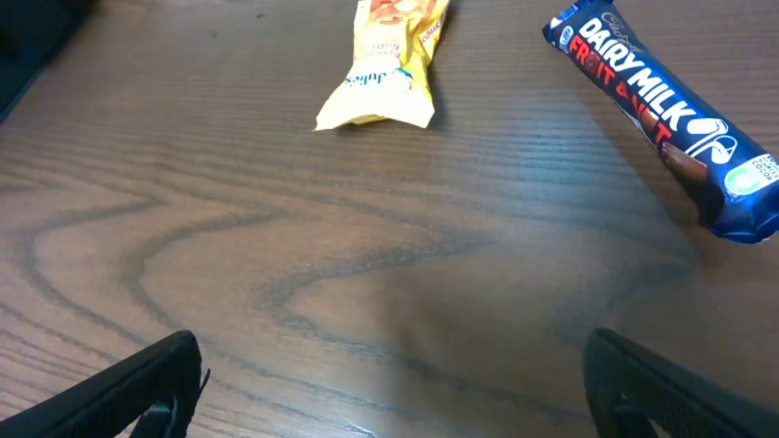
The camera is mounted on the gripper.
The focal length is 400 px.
In this camera frame, is the blue packet above or below where the gripper is pointing, i.e. should it move up or down?
(A) down
(B) up
(B) up
Along the viewing direction, how far away is the blue packet?
(A) 0.049 metres
(B) 0.149 metres
(C) 0.085 metres
(B) 0.149 metres
Lateral offset, tool tip to the blue packet?
(A) right by 0.126 metres
(B) left by 0.126 metres
(A) right by 0.126 metres
